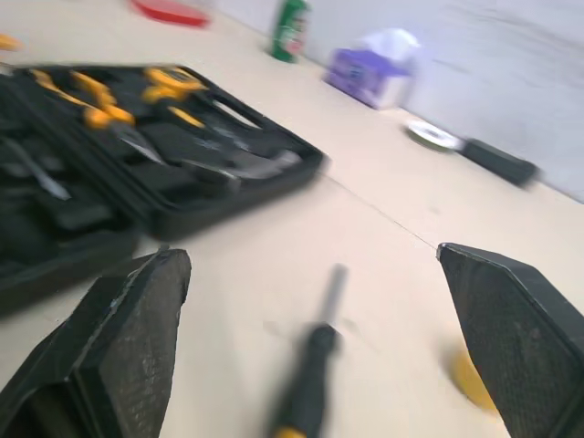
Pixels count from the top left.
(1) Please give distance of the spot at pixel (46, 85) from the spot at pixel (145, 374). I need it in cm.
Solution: 32.3 cm
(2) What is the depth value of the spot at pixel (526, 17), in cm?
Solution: 55.3 cm
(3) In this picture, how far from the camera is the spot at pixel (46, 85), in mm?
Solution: 297 mm
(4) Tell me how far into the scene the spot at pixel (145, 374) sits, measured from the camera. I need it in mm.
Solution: 67 mm
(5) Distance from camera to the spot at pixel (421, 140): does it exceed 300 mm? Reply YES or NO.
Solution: YES
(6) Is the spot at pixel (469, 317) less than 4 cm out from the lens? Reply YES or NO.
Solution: NO
